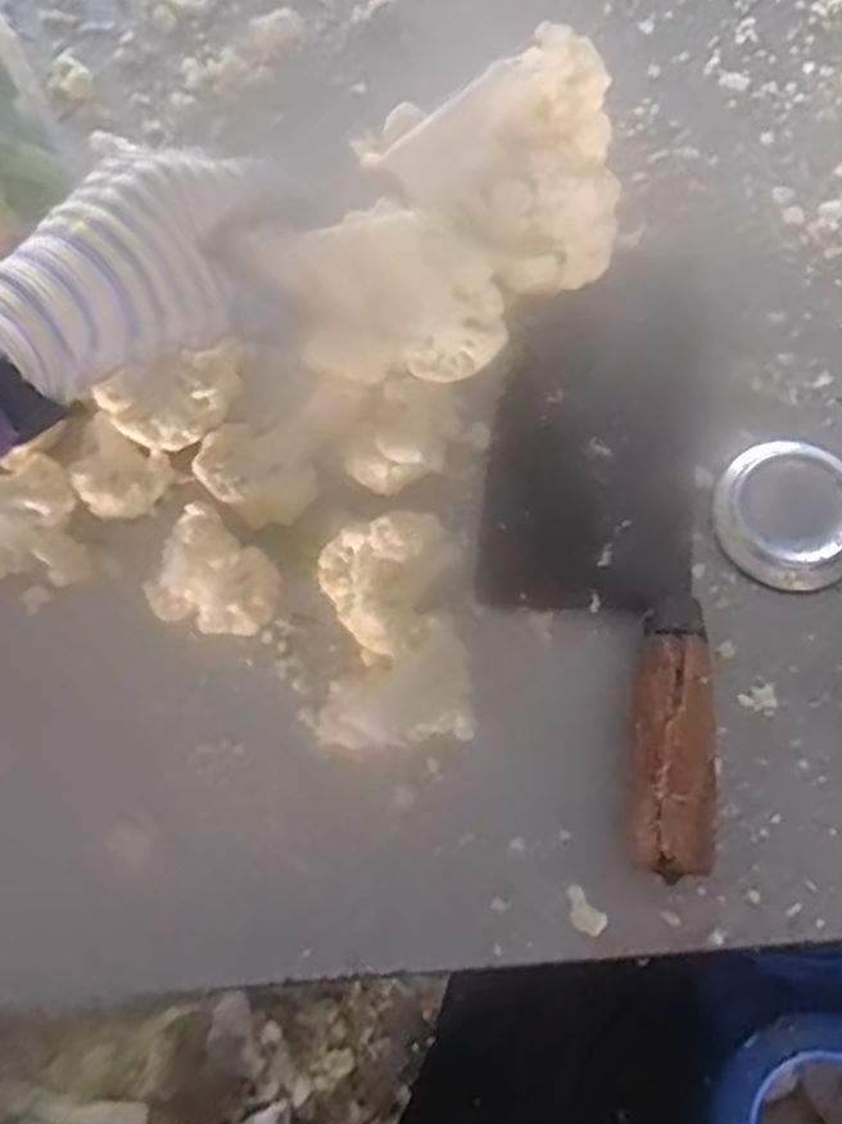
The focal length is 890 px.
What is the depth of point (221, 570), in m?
0.34
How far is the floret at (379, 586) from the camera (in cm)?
34.9
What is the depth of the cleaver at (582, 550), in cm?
36.0
